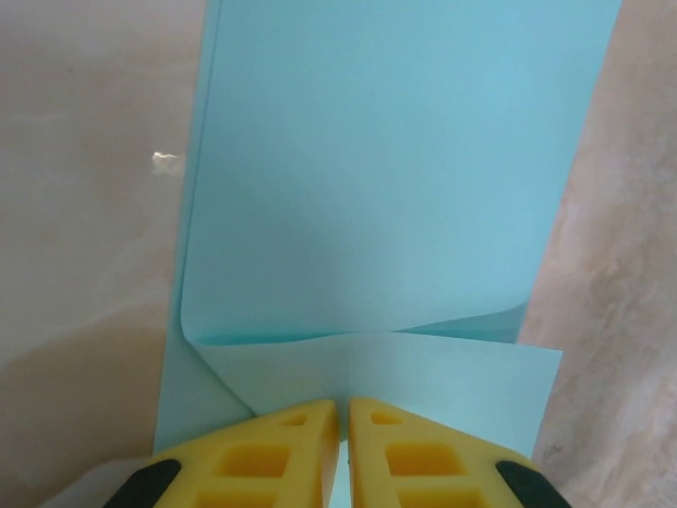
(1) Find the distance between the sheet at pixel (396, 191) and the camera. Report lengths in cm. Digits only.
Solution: 8.7
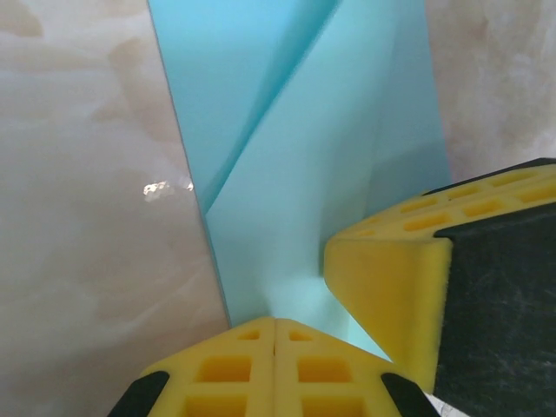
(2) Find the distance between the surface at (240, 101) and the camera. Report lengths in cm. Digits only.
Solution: 8.6
